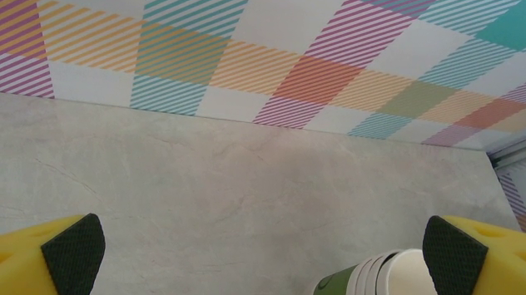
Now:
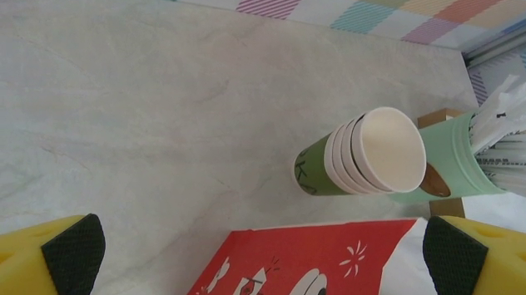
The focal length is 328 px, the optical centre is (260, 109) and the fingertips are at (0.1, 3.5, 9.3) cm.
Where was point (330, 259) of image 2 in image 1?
out of view
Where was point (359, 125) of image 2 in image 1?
[385, 268]
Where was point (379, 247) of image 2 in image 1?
out of view
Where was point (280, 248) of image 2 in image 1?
out of view
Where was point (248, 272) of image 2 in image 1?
out of view
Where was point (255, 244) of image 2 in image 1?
out of view
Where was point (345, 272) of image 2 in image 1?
out of view
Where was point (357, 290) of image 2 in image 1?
out of view
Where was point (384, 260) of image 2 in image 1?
out of view
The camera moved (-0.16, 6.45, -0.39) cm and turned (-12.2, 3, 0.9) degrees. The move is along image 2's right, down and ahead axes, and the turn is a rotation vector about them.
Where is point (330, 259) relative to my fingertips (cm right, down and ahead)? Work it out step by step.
Match in image 1: out of view, so can't triangulate
Depth ≈ 18.9 cm
Right of the camera = (x − centre x) × depth ÷ focal length = (330 − 260) × 18.9 ÷ 328 = 4.0 cm
Down from the camera = (y − centre y) × depth ÷ focal length = (259 − 109) × 18.9 ÷ 328 = 8.6 cm
From the fingertips = (right, down, depth) − fingertips = (4.0, 8.6, 18.9) − (0.1, 3.5, 9.3) = (3.9, 5.1, 9.6) cm
Between the fingers? no
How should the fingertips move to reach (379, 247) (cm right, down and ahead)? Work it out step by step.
Match in image 1: out of view, so can't triangulate
Depth ≈ 16.8 cm
Right of the camera = (x − centre x) × depth ÷ focal length = (379 − 260) × 16.8 ÷ 328 = 6.1 cm
Down from the camera = (y − centre y) × depth ÷ focal length = (247 − 109) × 16.8 ÷ 328 = 7.1 cm
From the fingertips = (right, down, depth) − fingertips = (6.1, 7.1, 16.8) − (0.1, 3.5, 9.3) = (6.0, 3.6, 7.5) cm
Between the fingers? no
